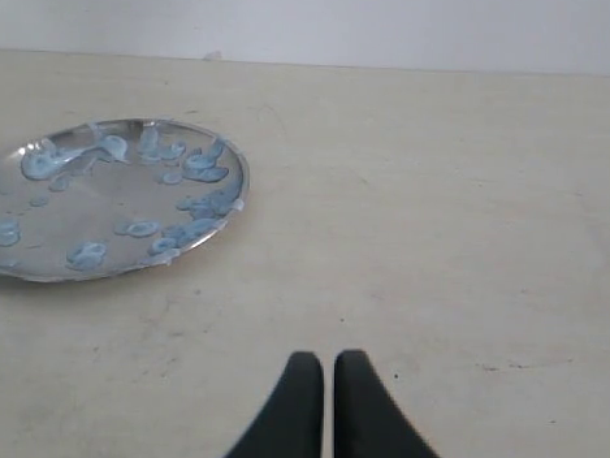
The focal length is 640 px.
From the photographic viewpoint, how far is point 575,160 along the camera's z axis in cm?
51.2

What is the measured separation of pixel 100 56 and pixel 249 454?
2.296ft

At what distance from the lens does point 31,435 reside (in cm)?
31.7

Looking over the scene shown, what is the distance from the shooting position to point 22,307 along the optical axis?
15.39 inches

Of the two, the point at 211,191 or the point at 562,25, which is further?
the point at 562,25

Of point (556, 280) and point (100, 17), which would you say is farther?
point (100, 17)

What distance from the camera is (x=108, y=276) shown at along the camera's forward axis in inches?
15.52

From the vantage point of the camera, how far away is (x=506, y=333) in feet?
1.18

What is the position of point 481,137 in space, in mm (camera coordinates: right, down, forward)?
(153, -79, 548)

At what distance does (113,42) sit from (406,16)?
31.4 centimetres

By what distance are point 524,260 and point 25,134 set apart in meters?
0.43

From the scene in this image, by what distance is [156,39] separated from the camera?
693 millimetres

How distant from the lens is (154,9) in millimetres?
671

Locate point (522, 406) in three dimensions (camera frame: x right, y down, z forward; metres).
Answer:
(0.109, 0.089, 0.320)

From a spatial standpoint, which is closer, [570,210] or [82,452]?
[82,452]

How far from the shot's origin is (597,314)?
1.215 ft

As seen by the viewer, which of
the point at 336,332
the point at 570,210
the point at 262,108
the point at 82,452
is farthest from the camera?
the point at 262,108

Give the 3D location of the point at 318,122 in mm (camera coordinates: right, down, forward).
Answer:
(12, -96, 577)

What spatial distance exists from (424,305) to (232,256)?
0.13m

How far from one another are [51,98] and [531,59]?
1.551ft

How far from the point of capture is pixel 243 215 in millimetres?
462

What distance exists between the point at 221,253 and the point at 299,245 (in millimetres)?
52

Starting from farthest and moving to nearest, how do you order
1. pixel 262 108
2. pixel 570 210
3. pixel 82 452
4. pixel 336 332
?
pixel 262 108 → pixel 570 210 → pixel 336 332 → pixel 82 452
